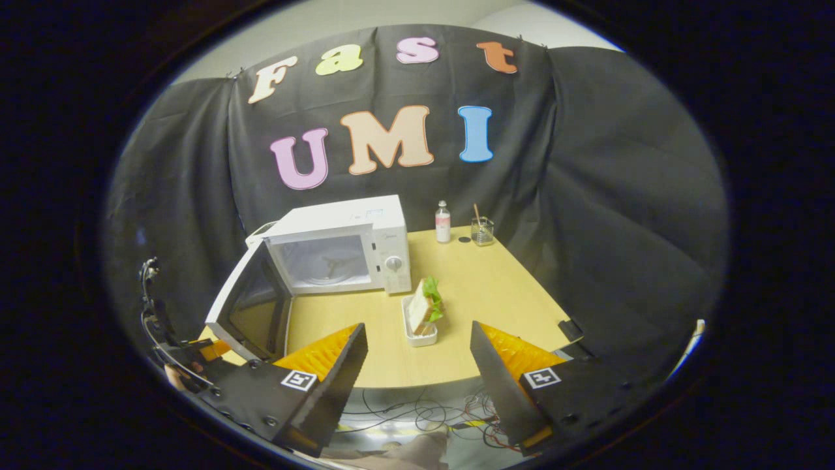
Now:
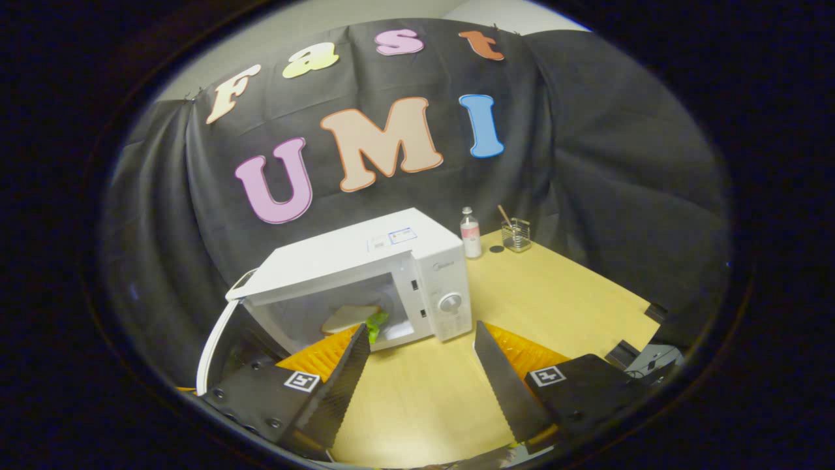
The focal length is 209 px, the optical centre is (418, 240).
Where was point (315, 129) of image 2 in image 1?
[336, 123]
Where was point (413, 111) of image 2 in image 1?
[415, 117]
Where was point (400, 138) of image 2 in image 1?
[400, 138]
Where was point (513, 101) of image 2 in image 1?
[513, 114]
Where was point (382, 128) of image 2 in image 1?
[387, 129]
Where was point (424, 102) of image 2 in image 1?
[426, 110]
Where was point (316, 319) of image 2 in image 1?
[311, 261]
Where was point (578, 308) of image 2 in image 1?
[502, 298]
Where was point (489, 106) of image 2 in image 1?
[486, 118]
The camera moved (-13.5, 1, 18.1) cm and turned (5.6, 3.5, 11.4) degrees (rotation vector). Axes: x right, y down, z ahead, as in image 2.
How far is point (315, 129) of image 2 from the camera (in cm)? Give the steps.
Same point in image 1: (336, 123)
Lens distortion: too large to triangulate
Depth by eye ~ 52.3 cm
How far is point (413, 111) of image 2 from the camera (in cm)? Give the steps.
Same point in image 1: (415, 117)
Lens distortion: too large to triangulate
Depth by eye ~ 56.6 cm
